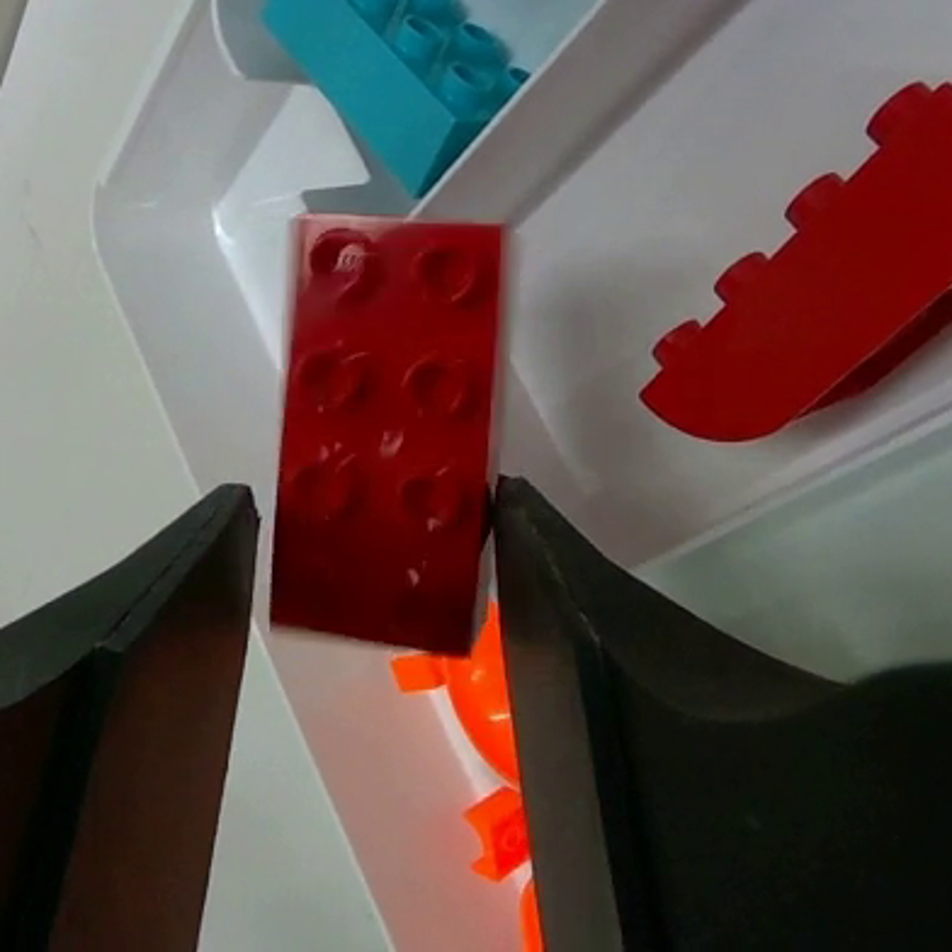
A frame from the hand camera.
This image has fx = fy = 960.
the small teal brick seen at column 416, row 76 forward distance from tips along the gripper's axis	7.9 cm
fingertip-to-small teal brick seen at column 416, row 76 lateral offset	Right: 0.7 cm
